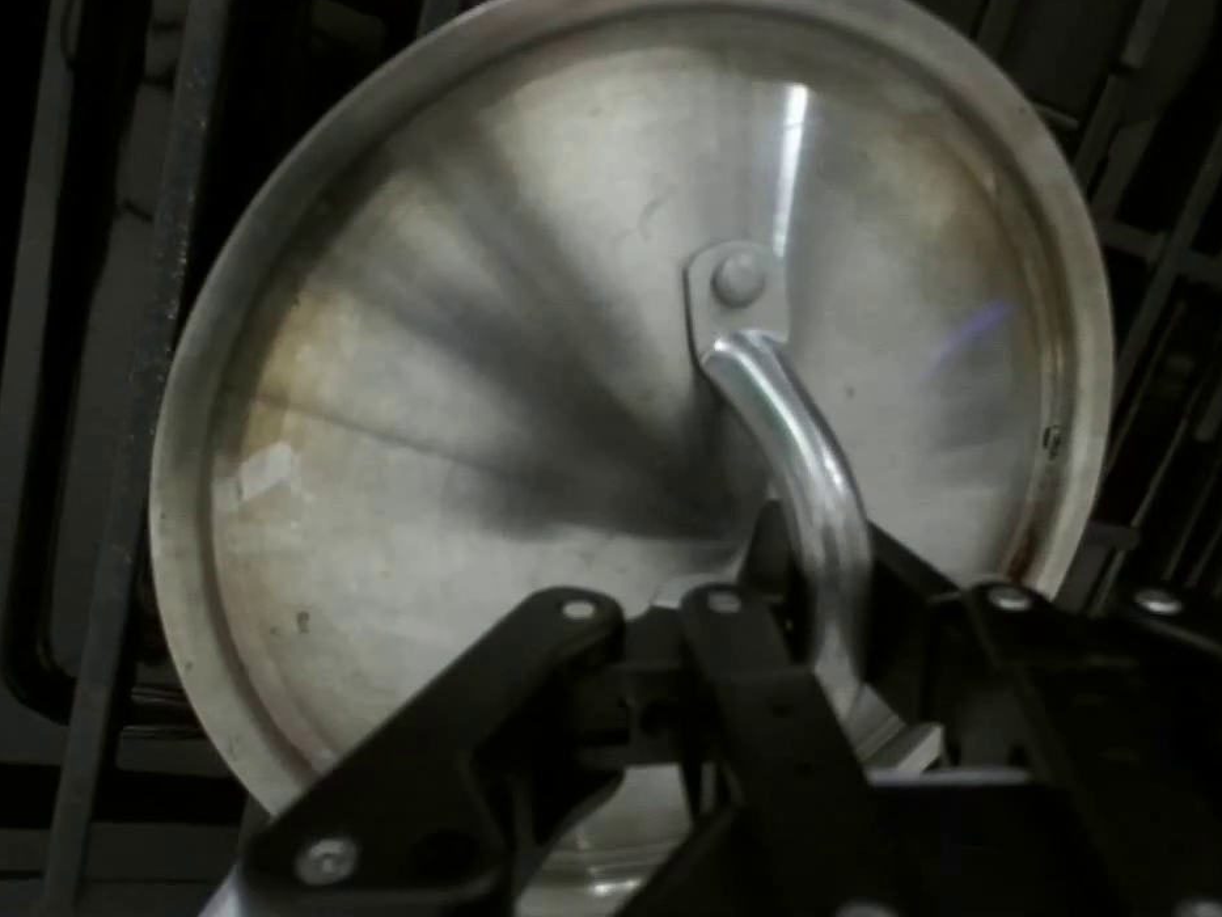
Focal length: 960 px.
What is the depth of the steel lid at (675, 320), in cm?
17.9
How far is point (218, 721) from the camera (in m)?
0.171
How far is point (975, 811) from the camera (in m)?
0.091
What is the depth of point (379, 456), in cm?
16.9
